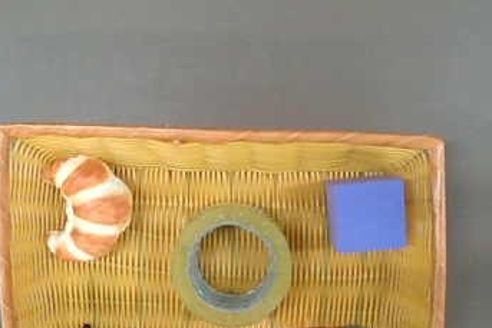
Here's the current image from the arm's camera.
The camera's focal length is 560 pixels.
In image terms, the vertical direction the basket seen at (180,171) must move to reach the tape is down.
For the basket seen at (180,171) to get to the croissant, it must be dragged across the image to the left.
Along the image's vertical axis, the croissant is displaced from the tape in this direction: up.
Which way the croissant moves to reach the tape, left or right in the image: right.
